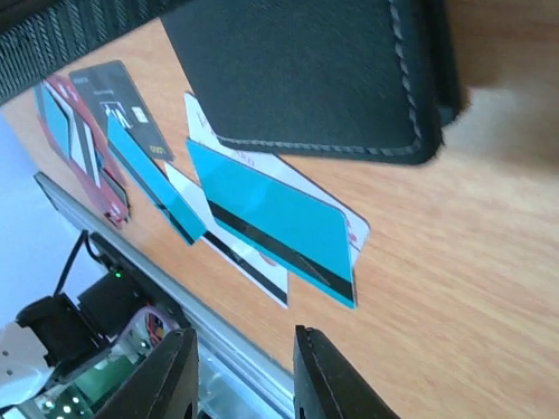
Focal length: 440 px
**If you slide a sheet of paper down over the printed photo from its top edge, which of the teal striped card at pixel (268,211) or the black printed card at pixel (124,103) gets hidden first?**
The black printed card

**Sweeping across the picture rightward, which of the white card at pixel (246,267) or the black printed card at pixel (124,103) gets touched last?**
The white card

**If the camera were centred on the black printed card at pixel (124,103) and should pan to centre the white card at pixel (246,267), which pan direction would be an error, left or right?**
Left

